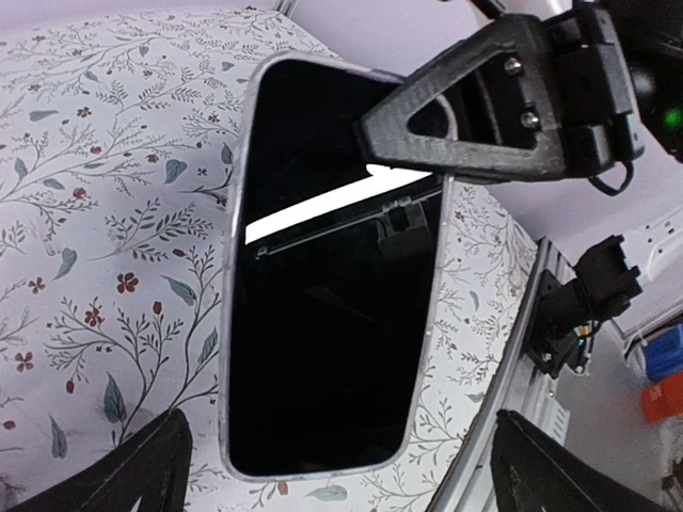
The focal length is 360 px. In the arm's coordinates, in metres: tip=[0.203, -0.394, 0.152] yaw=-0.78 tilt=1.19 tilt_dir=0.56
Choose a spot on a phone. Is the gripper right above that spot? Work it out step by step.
Phone: at (331, 256)
Where the gripper would land: (295, 448)
Gap right in the picture ≈ -0.010 m (as if seen from straight overhead; perspective puts the point's pixel right of the landing spot)
Gap up in the picture ≈ 0.052 m
Picture right, in the arm's axes = (cos(yaw), sin(yaw)) = (cos(-0.78), sin(-0.78)) = (0.711, -0.703)
Picture up, in the arm's axes = (-sin(yaw), cos(yaw)) = (0.703, 0.711)
Move = gap right × picture right + gap up × picture up = -0.010 × (0.711, -0.703) + 0.052 × (0.703, 0.711) = (0.029, 0.044) m
Target = tip + move = (0.203, -0.394) + (0.029, 0.044) = (0.232, -0.350) m
Length of the move = √(0.029² + 0.044²) = 0.053 m
Lined up (within 0.02 m)? 0.053 ≥ 0.02, so no
